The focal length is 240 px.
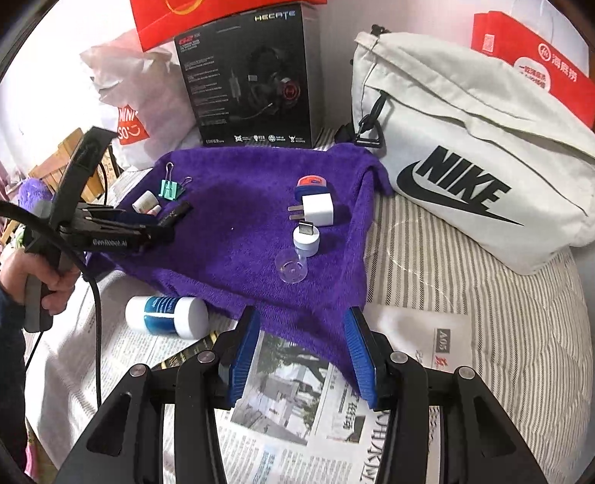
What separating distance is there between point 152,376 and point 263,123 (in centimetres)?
36.0

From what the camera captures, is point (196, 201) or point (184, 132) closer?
point (196, 201)

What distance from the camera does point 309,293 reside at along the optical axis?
7.64 inches

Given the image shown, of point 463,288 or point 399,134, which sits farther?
point 399,134

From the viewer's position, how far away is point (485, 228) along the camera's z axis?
182 millimetres

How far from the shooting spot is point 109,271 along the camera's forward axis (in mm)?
239

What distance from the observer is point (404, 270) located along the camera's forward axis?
20.4 centimetres

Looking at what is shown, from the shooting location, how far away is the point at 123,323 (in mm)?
192

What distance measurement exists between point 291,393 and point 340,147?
0.27 m

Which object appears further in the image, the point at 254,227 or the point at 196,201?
the point at 196,201

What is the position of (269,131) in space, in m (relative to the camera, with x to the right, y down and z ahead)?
(-0.046, -0.177, 0.347)

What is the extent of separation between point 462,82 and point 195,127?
0.43m

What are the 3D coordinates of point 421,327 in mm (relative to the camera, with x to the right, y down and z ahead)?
(100, 68, 161)

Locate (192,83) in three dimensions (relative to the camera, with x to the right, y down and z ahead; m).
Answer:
(-0.174, -0.264, 0.295)

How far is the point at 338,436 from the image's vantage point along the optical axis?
12.1 centimetres

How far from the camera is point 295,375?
0.511 ft

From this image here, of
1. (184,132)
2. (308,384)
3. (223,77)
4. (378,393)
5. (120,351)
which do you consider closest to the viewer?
(378,393)

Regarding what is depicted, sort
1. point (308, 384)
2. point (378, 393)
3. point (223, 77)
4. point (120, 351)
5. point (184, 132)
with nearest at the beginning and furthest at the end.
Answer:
1. point (378, 393)
2. point (308, 384)
3. point (120, 351)
4. point (223, 77)
5. point (184, 132)

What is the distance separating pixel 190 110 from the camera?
347mm

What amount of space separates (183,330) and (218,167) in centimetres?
24.4

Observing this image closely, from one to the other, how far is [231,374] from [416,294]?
17.5cm

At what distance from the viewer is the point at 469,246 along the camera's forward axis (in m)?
0.21

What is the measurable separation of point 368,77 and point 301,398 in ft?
1.00
